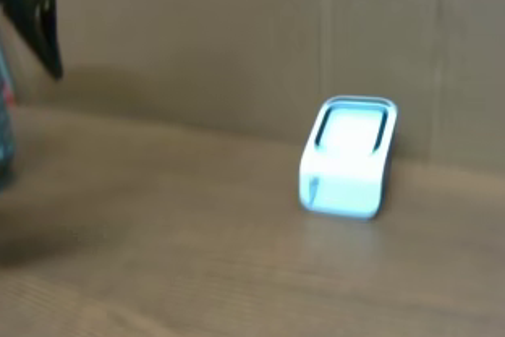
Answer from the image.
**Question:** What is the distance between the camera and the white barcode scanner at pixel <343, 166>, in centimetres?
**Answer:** The white barcode scanner at pixel <343, 166> sits about 55.1 centimetres away.

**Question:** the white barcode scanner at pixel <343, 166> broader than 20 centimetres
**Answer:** No.

